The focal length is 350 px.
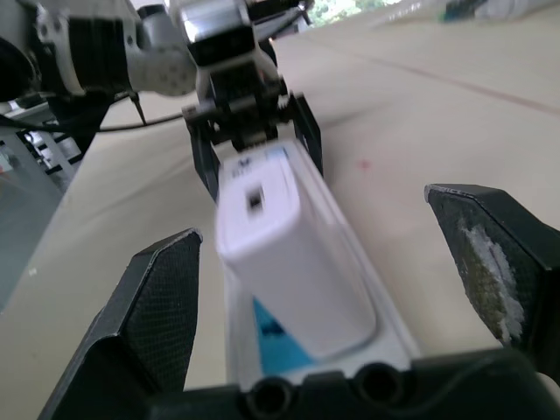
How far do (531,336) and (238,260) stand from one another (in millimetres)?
62

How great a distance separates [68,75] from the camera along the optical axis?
0.266m

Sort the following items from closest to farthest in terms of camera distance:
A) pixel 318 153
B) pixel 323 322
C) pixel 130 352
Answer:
pixel 130 352, pixel 323 322, pixel 318 153

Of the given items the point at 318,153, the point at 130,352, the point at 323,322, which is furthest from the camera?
the point at 318,153

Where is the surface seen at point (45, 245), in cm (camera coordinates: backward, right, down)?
(-28.4, -19.1, 2.9)

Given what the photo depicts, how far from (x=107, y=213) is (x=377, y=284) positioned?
258 mm

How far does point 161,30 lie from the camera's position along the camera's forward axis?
26.7cm

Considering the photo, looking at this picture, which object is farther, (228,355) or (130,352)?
(228,355)

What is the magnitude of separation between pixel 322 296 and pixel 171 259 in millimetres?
40

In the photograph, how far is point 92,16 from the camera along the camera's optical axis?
10.19 inches

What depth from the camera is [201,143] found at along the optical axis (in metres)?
0.238

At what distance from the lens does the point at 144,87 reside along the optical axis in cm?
29.2

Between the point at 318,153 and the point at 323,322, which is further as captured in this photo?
the point at 318,153

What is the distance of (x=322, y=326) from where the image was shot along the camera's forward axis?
9.7 cm

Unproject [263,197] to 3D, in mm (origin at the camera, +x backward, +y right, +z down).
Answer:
(-102, -3, -4)

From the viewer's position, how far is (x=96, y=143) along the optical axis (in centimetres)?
48.0

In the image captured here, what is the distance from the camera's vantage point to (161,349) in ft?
0.230

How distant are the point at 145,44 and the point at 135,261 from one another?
0.249m

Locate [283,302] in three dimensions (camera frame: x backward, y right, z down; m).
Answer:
(-0.091, 0.002, 0.024)

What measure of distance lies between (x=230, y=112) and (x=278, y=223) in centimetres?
16.9

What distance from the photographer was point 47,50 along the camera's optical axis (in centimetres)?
25.6

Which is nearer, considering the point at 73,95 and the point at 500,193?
the point at 500,193

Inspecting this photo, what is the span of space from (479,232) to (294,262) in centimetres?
4.2
